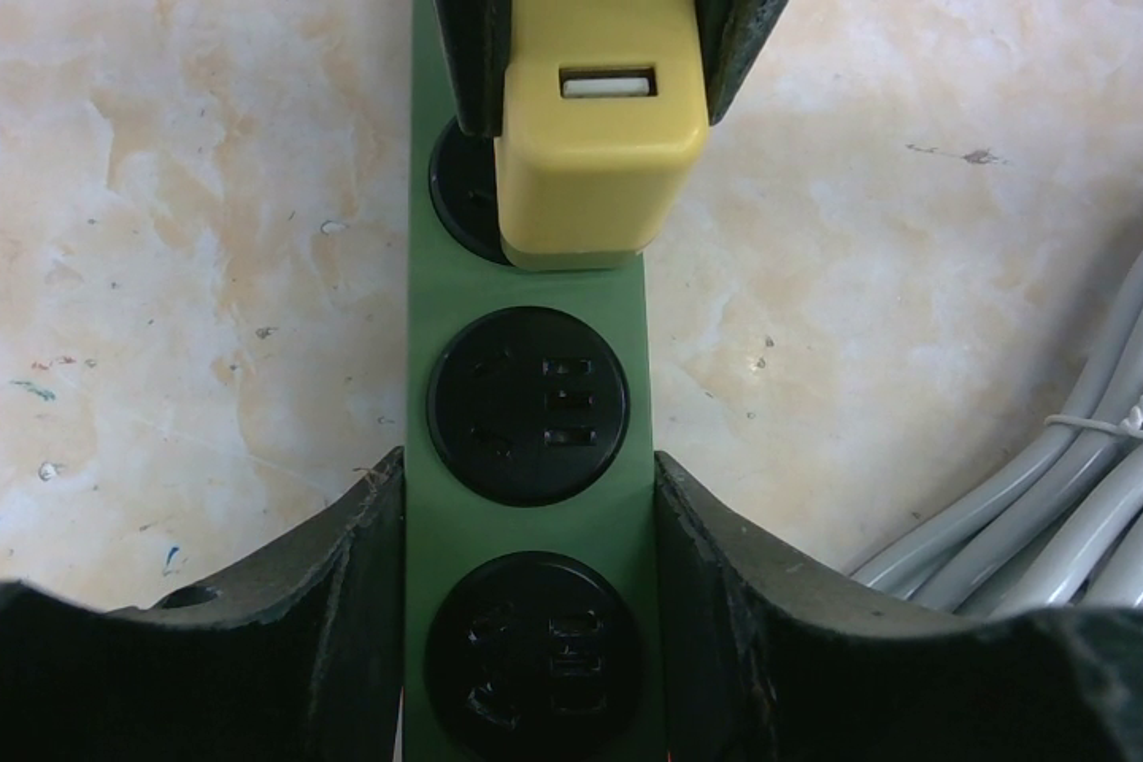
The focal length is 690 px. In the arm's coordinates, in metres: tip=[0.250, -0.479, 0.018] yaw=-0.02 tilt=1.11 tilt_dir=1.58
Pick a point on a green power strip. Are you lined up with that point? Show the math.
Green power strip: pixel (464, 531)
Where the gripper would land, going straight down: (533, 469)
Error right in the picture ~ -0.012 m
Error up in the picture ~ -0.013 m
Picture right, in the arm's axes = (cos(yaw), sin(yaw)) = (cos(-0.02), sin(-0.02)) = (1.000, -0.020)
Picture up, in the arm's axes = (-sin(yaw), cos(yaw)) = (0.020, 1.000)
Move = error right * picture right + error up * picture up = -0.012 * (1.000, -0.020) + (-0.013) * (0.020, 1.000) = (-0.012, -0.013) m
Goal = tip + move = (0.250, -0.479) + (-0.012, -0.013) = (0.238, -0.492) m
Length of the move = sqrt((-0.012)**2 + (-0.013)**2) = 0.018 m
Lined up (within 0.02 m)? 0.018 < 0.02, so yes
